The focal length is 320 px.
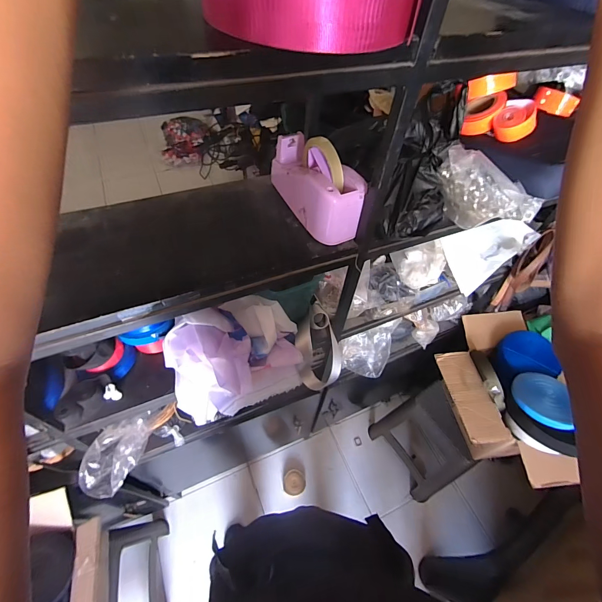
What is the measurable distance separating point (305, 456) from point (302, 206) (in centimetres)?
121.6

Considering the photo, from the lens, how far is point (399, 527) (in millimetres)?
1315

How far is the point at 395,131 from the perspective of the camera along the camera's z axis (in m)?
0.375

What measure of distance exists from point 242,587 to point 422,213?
591mm

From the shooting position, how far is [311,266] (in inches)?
19.65

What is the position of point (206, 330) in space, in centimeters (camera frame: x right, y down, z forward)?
(-17.1, 5.3, 58.4)

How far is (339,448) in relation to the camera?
1.461 metres

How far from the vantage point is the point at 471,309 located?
3.565ft

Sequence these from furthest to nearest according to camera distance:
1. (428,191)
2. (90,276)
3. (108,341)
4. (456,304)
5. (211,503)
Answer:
(211,503) > (456,304) > (108,341) > (428,191) > (90,276)

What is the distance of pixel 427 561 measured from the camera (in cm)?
119.8

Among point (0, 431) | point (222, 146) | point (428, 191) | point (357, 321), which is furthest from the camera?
point (222, 146)

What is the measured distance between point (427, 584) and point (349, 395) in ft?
2.374

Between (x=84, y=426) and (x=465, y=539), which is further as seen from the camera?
(x=465, y=539)

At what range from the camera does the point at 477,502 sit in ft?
4.451

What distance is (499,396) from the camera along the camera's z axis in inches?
34.81

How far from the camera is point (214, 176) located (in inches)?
93.76

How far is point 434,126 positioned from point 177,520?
1502 millimetres

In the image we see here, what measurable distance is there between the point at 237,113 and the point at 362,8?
2.439 metres

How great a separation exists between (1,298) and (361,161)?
52.8 centimetres

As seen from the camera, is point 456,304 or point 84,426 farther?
point 456,304

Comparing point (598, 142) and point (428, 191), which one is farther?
point (428, 191)

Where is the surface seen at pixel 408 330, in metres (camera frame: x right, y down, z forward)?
(0.335, 0.092, 1.007)

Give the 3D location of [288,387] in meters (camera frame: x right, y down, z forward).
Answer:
(-0.029, 0.203, 0.756)
